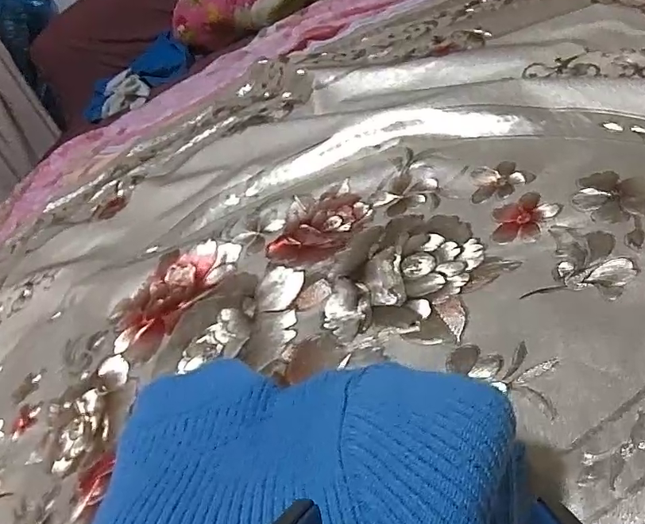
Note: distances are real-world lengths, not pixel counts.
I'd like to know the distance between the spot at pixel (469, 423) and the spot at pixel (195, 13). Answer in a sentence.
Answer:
A string stretched from the spot at pixel (469, 423) to the spot at pixel (195, 13) would measure 67.8 inches.
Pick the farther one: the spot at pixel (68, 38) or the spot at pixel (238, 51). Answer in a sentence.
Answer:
As for the spot at pixel (68, 38) and the spot at pixel (238, 51), the farther away is the spot at pixel (68, 38).
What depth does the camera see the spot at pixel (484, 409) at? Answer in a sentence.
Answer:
From where the picture was taken, the spot at pixel (484, 409) is about 6.4 inches away.
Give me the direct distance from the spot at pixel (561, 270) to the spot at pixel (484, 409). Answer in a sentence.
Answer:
The segment joining the spot at pixel (561, 270) and the spot at pixel (484, 409) has a length of 5.5 inches.
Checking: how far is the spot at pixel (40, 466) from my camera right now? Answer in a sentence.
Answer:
The range from the camera to the spot at pixel (40, 466) is 14.7 inches.
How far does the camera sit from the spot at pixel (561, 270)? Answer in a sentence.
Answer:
The distance from the camera to the spot at pixel (561, 270) is 10.8 inches.
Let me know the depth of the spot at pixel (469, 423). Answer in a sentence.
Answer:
The camera sees the spot at pixel (469, 423) at a depth of 6.2 inches.
